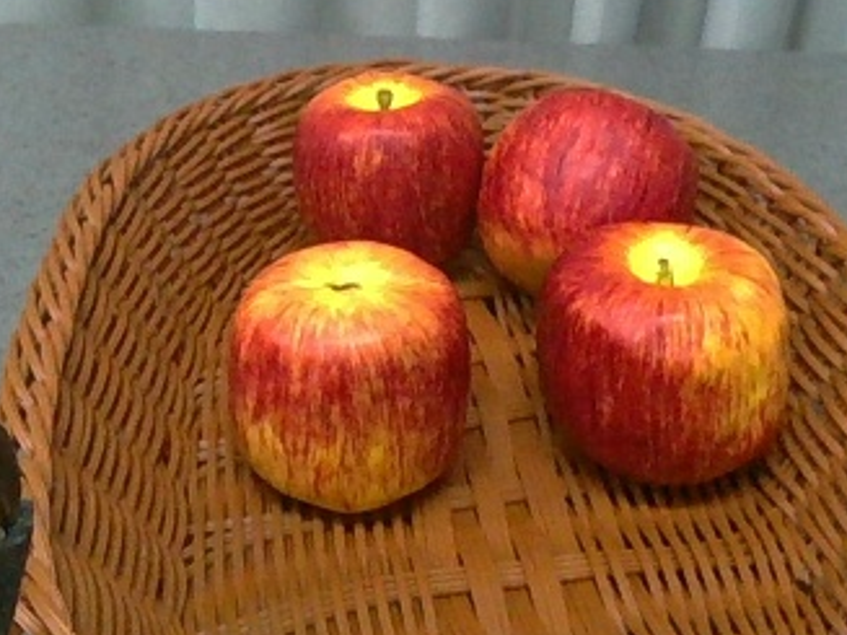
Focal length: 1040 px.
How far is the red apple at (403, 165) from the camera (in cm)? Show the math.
Real span: about 6.4 cm
Endpoints: (293, 149), (480, 177)
Span in pixels = sqrt((480 - 293)^2 + (177 - 149)^2) = 189 px
Distance from the camera = focal length * real span / span in pixels = 1040 * 6.4 / 189 = 35.2 cm
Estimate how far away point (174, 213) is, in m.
0.36
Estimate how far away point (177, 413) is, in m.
0.31
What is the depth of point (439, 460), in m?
0.27
